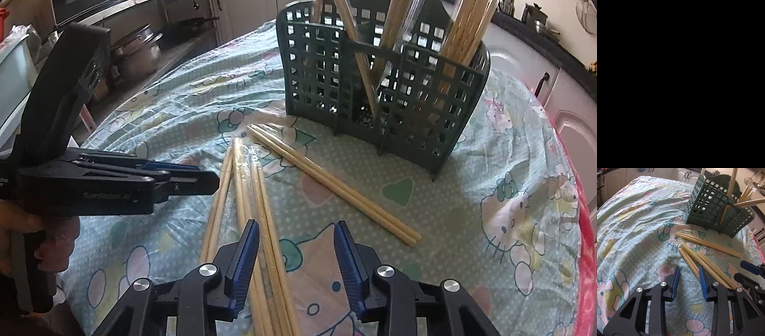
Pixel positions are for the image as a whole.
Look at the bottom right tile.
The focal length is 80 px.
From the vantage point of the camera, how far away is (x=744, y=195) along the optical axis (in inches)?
5.43

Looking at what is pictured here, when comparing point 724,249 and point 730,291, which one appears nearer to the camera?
point 730,291

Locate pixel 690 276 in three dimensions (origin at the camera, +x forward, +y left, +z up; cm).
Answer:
(12.6, -1.5, -4.1)

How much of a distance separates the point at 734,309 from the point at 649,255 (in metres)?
0.13

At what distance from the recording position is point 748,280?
9.2 centimetres

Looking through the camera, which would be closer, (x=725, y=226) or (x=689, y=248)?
(x=689, y=248)

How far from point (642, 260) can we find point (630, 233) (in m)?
0.06

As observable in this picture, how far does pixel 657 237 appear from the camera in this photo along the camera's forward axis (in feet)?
0.46

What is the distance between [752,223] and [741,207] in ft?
1.99

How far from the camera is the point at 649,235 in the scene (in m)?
0.13

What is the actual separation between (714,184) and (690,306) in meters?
0.27

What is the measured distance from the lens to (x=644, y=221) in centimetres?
15.1

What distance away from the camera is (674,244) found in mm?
146

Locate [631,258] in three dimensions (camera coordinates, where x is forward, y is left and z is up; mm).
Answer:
(106, 77, -10)

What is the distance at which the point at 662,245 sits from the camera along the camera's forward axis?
0.453 ft

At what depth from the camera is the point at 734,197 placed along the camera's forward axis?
0.517ft

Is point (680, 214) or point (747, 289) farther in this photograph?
point (680, 214)
